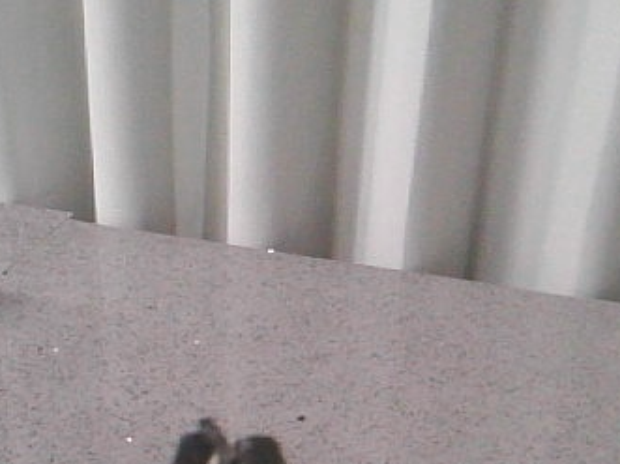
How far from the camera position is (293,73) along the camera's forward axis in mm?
699

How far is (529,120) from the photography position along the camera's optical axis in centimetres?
68.6

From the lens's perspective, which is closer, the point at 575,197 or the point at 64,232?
the point at 575,197

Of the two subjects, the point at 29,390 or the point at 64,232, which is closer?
the point at 29,390

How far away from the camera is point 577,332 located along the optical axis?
655 mm

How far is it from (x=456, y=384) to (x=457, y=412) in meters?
0.030

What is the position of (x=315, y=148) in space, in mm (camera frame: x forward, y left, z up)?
(732, -4, 66)

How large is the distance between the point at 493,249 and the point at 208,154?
0.794ft

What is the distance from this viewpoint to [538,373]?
606mm

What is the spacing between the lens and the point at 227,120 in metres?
0.730

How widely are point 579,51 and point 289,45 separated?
0.203m

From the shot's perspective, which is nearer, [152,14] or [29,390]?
[29,390]

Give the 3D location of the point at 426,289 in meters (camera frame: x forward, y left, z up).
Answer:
(0.701, -0.087, -0.043)

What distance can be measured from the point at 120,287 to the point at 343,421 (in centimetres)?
22.2

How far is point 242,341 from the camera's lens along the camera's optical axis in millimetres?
623

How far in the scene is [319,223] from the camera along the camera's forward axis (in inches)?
29.98

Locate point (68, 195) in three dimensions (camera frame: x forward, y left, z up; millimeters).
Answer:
(808, 216, 33)

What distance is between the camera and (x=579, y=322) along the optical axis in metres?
0.668

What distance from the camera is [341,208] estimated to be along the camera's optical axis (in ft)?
2.472

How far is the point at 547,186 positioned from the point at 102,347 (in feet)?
1.129

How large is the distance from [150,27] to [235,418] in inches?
12.83

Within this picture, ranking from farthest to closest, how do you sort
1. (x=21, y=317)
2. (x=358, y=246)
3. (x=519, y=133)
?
(x=358, y=246) > (x=519, y=133) > (x=21, y=317)

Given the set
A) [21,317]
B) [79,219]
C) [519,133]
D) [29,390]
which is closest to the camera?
[29,390]
